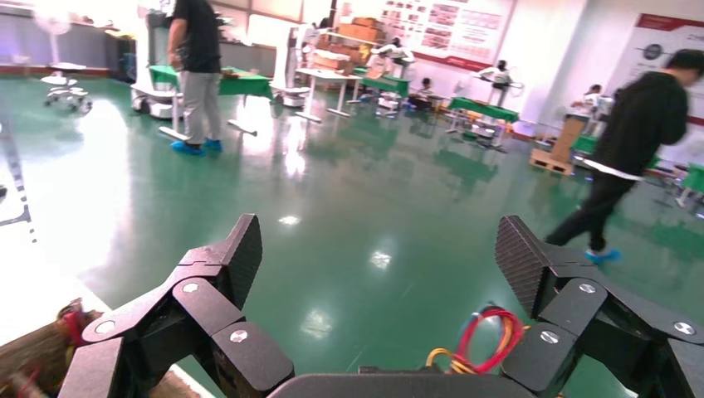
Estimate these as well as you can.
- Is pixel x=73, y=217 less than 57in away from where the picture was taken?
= no
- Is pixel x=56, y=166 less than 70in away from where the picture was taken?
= no
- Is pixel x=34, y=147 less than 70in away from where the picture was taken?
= no
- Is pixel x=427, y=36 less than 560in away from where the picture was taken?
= yes
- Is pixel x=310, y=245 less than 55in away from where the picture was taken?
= no
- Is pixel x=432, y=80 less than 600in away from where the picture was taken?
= yes
